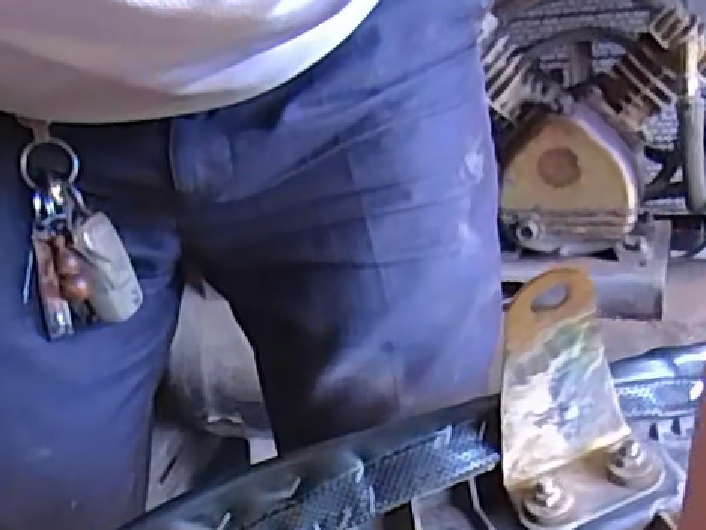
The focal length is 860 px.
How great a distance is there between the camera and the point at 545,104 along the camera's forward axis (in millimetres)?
1014

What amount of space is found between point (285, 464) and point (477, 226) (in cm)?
22.5

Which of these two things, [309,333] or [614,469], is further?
[309,333]

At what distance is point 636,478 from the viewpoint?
1.204 feet

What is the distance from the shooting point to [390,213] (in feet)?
1.658

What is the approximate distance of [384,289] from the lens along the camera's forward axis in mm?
502

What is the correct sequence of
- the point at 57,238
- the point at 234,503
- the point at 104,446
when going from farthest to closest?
the point at 104,446 > the point at 57,238 > the point at 234,503

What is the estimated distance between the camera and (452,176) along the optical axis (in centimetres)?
51.4

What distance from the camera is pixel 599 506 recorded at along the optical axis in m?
0.365

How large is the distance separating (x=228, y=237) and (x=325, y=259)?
0.065 metres

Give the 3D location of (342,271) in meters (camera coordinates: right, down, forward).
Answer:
(-0.006, 0.004, 0.504)

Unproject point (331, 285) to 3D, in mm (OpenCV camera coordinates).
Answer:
(-13, 12, 506)

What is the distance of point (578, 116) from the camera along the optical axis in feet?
3.220

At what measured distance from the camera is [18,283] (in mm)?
502

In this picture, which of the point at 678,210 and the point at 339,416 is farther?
the point at 678,210

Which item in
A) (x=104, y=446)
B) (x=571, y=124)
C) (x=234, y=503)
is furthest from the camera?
(x=571, y=124)

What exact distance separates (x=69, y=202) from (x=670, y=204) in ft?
2.910

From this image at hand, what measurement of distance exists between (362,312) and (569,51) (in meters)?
0.787

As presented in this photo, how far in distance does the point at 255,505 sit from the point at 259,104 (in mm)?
231

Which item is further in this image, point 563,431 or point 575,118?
point 575,118

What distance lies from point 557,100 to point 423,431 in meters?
0.720

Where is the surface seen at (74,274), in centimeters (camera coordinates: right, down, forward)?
(-16.0, 0.6, 48.7)

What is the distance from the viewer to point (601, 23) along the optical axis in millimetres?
1152
